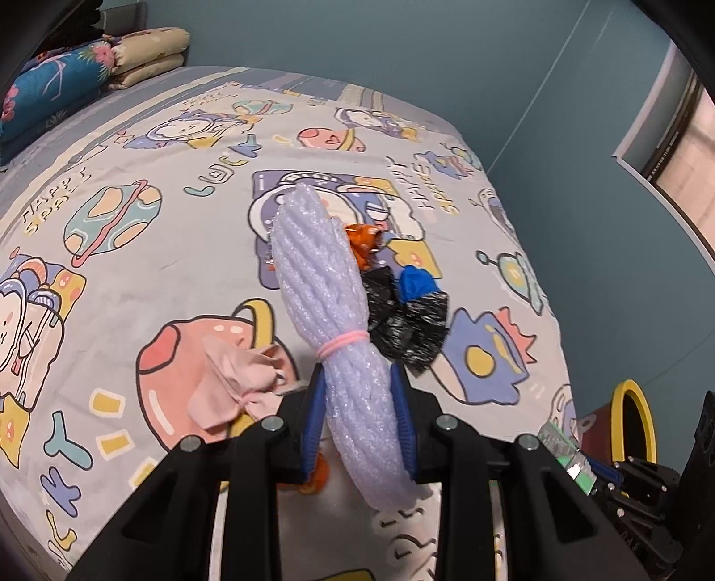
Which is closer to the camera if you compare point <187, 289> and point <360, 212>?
Point <187, 289>.
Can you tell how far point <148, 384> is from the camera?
18.0 cm.
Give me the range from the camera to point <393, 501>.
8.8 cm.
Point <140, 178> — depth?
31.5 cm.
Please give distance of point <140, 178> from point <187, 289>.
27.7 cm.
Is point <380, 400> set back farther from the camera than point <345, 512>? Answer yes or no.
No.
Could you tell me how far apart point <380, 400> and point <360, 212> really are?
35.5 cm.
